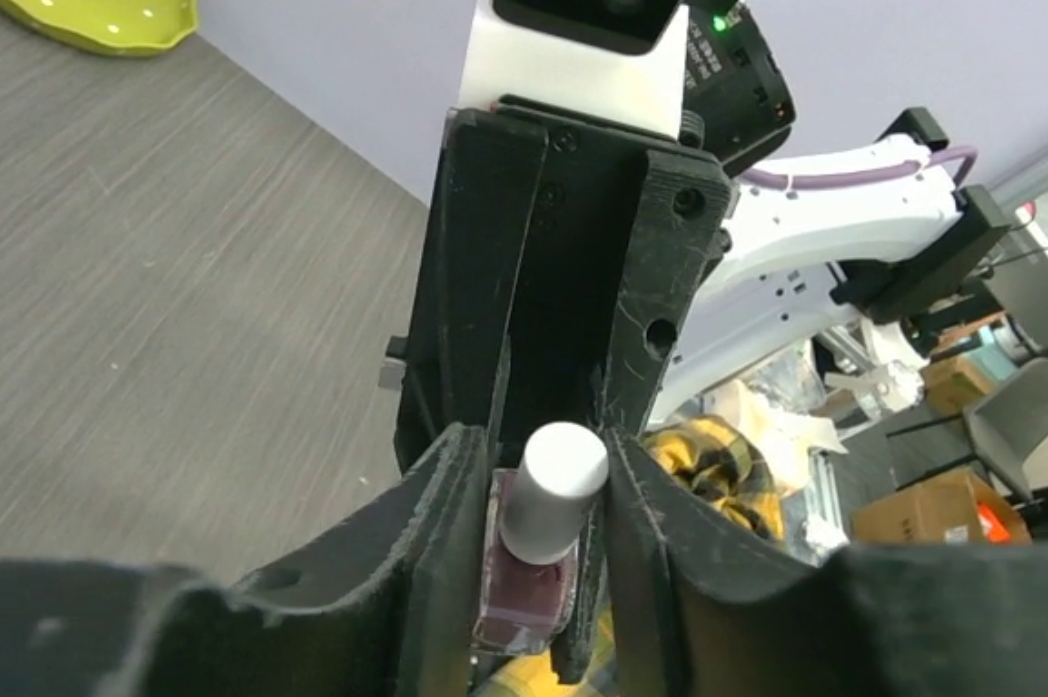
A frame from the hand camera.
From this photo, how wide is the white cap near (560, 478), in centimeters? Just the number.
1.4
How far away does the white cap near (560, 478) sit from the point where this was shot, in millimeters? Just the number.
126
